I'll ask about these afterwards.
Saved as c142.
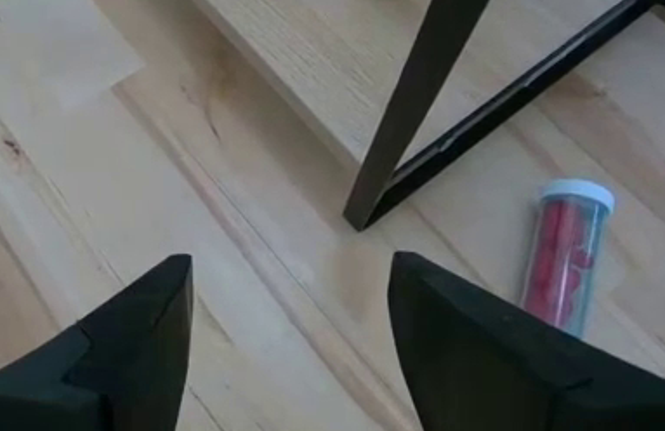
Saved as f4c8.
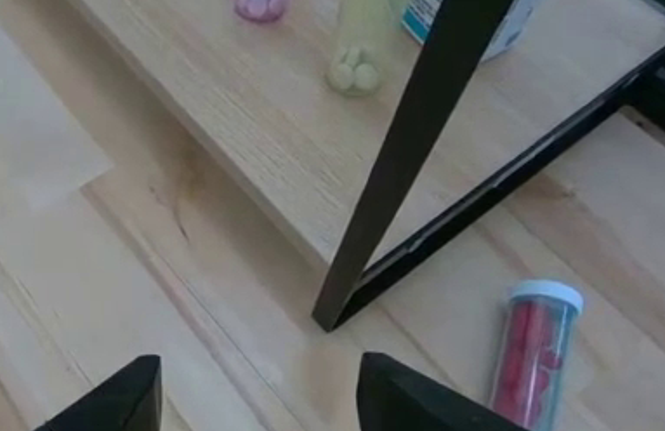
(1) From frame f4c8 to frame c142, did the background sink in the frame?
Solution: no
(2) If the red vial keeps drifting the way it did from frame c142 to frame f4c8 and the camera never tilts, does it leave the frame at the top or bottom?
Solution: bottom
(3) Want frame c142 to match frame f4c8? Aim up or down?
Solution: up
